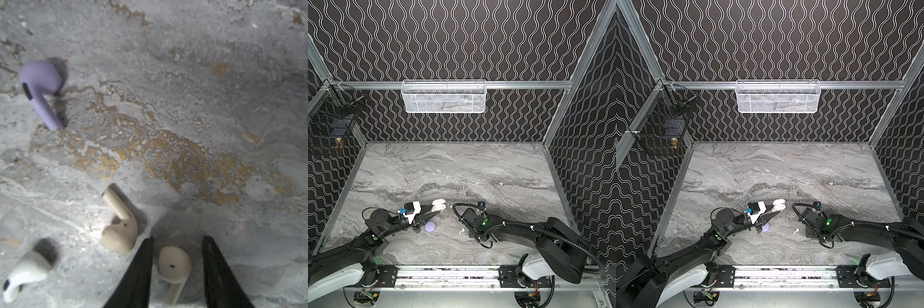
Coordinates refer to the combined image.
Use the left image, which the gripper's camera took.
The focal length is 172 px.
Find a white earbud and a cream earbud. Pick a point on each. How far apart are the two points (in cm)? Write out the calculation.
White earbud: pixel (26, 269), depth ≈ 8.7 cm
Cream earbud: pixel (174, 262), depth ≈ 9.1 cm
Difference across the image ≈ 7.5 cm
Depth difference = 9.1 - 8.7 = 0.4 cm
Total distance = √(difference across the image² + depth difference²) = √(7.5² + 0.4²) = 7.5 cm
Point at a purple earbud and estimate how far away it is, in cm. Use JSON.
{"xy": [40, 79], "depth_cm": 8.4}
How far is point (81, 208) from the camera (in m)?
0.10
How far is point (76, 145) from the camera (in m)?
0.10
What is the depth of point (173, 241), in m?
0.10
